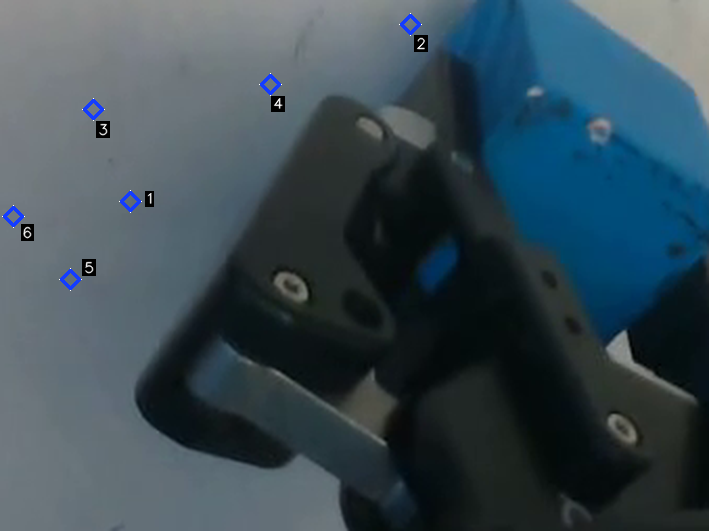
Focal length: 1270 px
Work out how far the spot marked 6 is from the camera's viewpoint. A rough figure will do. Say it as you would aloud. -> Three hundred fourteen millimetres.
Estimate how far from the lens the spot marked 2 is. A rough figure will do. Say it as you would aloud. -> Two hundred eighty-six millimetres.
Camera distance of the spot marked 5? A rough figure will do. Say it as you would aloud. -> Three hundred twenty-five millimetres.
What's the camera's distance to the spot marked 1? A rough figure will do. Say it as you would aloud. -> Three hundred twelve millimetres.
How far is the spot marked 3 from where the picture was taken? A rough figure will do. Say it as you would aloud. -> Two hundred ninety-eight millimetres.
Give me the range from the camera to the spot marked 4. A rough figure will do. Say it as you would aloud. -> Two hundred ninety-five millimetres.
